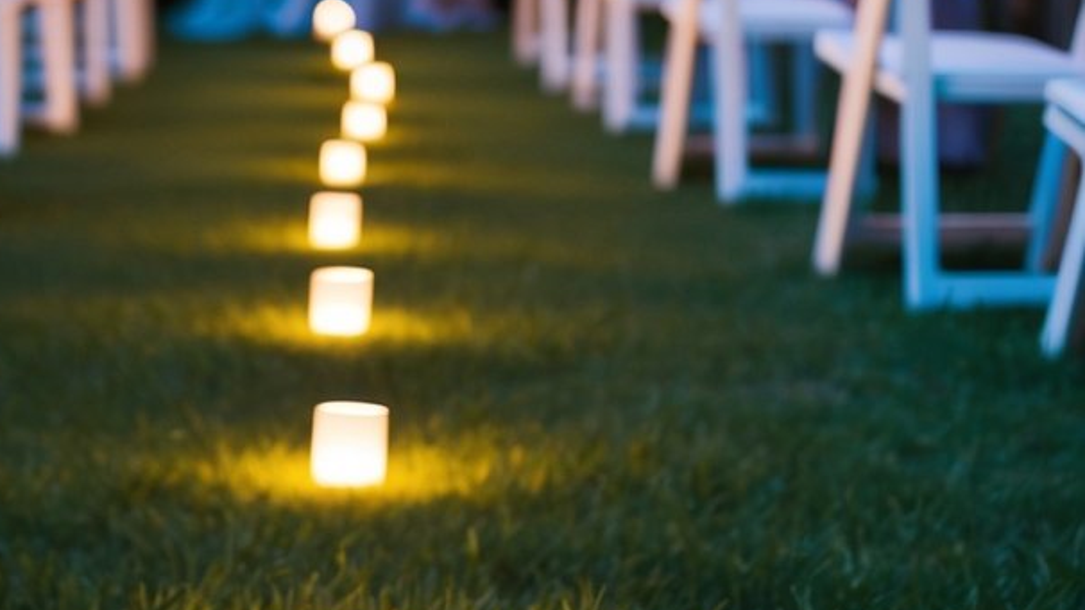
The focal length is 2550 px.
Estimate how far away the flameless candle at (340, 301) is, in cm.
360.0
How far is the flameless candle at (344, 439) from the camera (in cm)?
268.4
